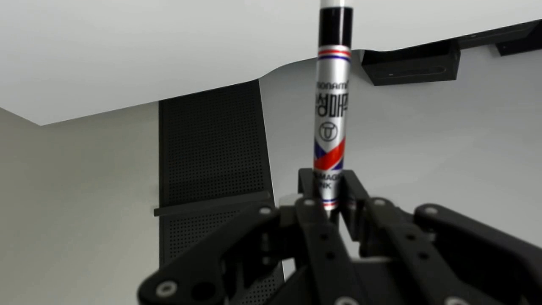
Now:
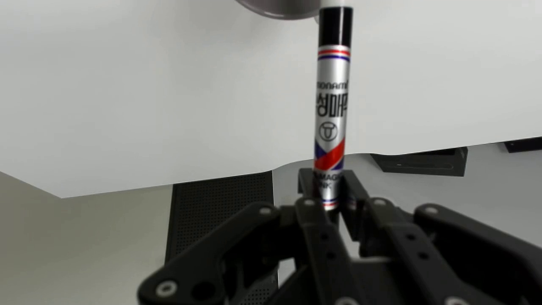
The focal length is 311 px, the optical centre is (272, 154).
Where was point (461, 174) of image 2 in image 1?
[454, 77]
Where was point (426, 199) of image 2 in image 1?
[417, 109]
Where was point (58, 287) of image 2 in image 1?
[54, 224]
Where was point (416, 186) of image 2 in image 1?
[407, 97]
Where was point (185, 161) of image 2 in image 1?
[168, 69]
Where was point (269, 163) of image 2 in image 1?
[258, 68]
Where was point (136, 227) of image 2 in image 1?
[125, 161]
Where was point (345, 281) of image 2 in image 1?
on the gripper
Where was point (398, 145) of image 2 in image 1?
[393, 37]
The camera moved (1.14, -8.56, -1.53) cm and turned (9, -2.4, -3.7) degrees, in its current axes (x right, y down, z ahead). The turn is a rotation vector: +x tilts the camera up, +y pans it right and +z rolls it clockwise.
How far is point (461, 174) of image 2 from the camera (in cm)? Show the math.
Same point in image 1: (454, 77)
Lens distortion: small
Without the rotation = (454, 77) rotated by (-9, 2.4, 3.7) degrees = (470, 138)
Parallax in y = 138 - 174 = -36 px
Pixels from centre = 138 - 154 = -16 px
Depth = (focal length × move down - pixels from centre × move ahead) / parallax = (311 × (-8.56) - (-16) × (-1.53)) / (-36) = (-2662.16 - 24.48) / (-36) = -2686.64 / (-36) = 74.6 cm
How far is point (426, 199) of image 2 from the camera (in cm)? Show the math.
Same point in image 1: (417, 109)
Lens distortion: small
Without the rotation = (417, 109) rotated by (-9, 2.4, 3.7) degrees = (433, 168)
Parallax in y = 168 - 199 = -31 px
Pixels from centre = 168 - 154 = 14 px
Depth = (focal length × move down - pixels from centre × move ahead) / parallax = (311 × (-8.56) - 14 × (-1.53)) / (-31) = (-2662.16 - (-21.42)) / (-31) = -2640.74 / (-31) = 85.2 cm
